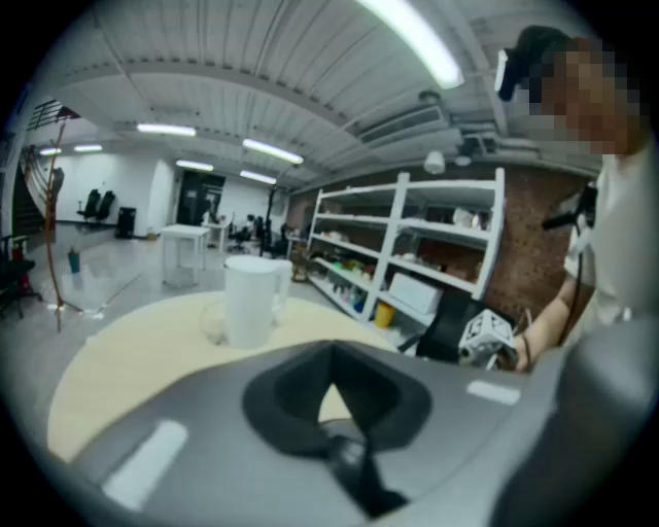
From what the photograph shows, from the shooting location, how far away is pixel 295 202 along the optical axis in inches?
204.58

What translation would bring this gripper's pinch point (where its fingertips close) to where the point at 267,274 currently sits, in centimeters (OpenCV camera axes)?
(-17.0, -2.3, 26.6)

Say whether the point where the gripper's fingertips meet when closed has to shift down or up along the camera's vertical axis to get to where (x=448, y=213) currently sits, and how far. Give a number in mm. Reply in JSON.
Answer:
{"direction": "up", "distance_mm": 620}

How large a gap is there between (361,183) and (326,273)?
6.360ft

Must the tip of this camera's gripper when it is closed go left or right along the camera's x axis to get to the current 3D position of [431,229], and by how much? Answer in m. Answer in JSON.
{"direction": "right", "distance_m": 0.886}

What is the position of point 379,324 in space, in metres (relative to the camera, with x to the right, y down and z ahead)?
(0.564, 0.728, 1.693)

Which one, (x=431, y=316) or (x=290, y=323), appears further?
(x=431, y=316)

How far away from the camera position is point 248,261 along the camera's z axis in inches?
15.19

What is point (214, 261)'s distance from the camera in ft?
9.753

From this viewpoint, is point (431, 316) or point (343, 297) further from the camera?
point (343, 297)

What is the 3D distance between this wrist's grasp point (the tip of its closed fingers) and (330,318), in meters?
0.581

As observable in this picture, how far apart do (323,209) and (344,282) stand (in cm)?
172.6

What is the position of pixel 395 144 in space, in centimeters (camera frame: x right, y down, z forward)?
(88.7, -162.0, 172.8)

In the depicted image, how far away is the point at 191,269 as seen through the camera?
2.261 meters

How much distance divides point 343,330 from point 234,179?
5.955 m

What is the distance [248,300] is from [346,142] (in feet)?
9.959

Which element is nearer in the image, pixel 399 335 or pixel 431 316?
pixel 431 316

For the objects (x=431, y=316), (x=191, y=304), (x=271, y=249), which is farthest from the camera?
(x=271, y=249)

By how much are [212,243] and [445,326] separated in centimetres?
528.4

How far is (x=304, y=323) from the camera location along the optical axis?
0.579m

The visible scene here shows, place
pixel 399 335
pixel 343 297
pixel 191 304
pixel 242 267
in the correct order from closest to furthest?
pixel 242 267 < pixel 191 304 < pixel 399 335 < pixel 343 297

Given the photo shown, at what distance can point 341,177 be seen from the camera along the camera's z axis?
3.388 meters

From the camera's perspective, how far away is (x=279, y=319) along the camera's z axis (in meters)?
0.563

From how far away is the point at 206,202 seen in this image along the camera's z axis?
4020 millimetres

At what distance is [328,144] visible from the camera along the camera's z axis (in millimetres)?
2536

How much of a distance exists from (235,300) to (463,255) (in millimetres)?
1982

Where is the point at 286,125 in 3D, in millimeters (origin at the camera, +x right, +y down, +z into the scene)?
(-776, -2414, 2127)
